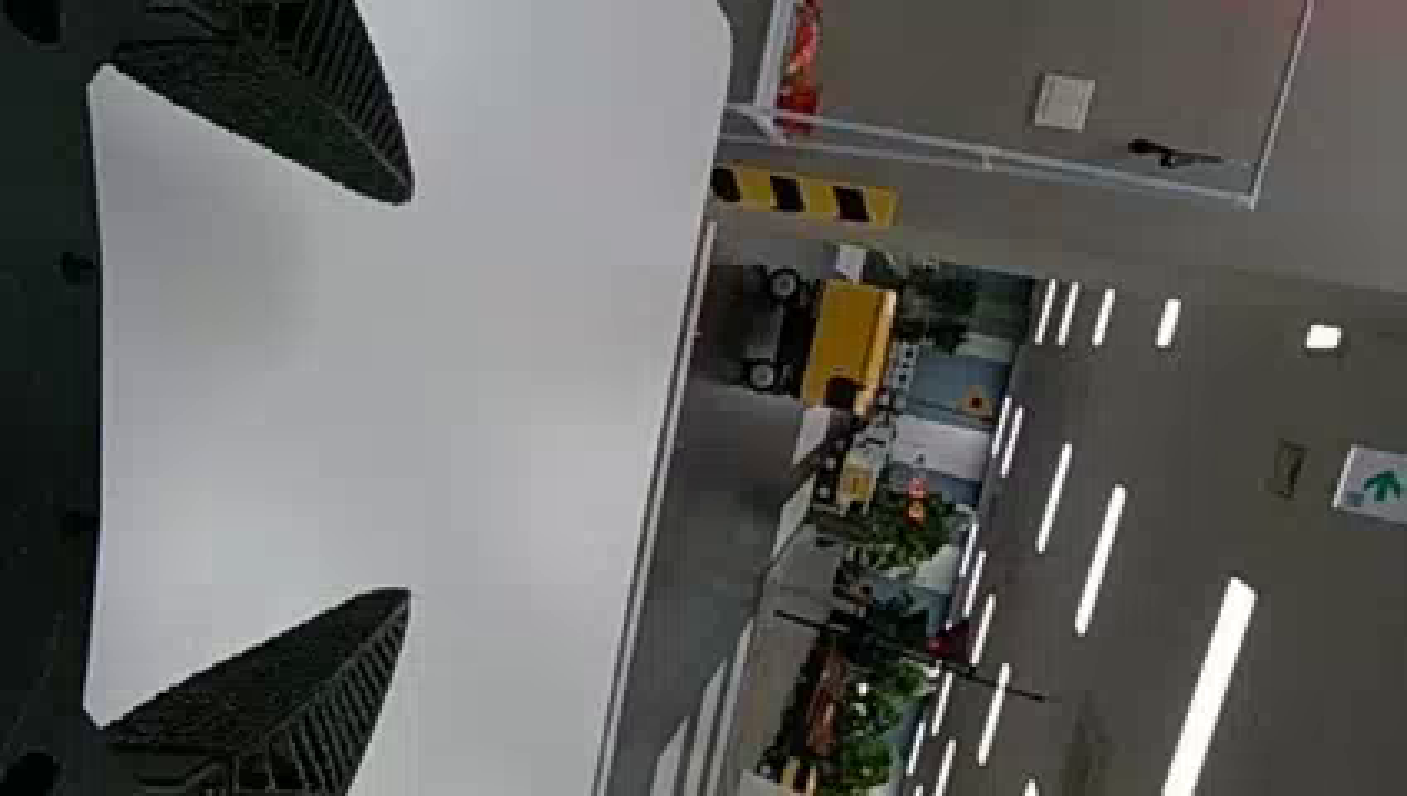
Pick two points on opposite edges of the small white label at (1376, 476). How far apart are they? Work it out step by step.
True span: about 22.8 cm
Endpoints: (1368, 516), (1382, 451)
Apparent span = sqrt((1382 - 1368)^2 + (516 - 451)^2) = 66 px
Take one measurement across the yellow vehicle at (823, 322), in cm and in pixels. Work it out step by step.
True span: about 71.6 cm
Endpoints: (807, 403), (832, 279)
Apparent span = sqrt((832 - 807)^2 + (403 - 279)^2) = 126 px
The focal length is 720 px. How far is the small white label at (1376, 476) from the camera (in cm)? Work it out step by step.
Depth = focal length * true span / apparent span = 720 * 22.8 / 66 = 248.7 cm
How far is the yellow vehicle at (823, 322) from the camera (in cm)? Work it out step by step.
Depth = focal length * true span / apparent span = 720 * 71.6 / 126 = 409.1 cm
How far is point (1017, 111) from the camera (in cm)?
186.8
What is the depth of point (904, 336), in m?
12.026
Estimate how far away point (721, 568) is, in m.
4.790
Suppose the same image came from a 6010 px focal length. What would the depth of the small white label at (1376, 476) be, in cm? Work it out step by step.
Depth = focal length * true span / apparent span = 6010 * 22.8 / 66 = 2076.2 cm
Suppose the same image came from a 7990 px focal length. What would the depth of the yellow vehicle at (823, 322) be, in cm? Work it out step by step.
Depth = focal length * true span / apparent span = 7990 * 71.6 / 126 = 4540.3 cm
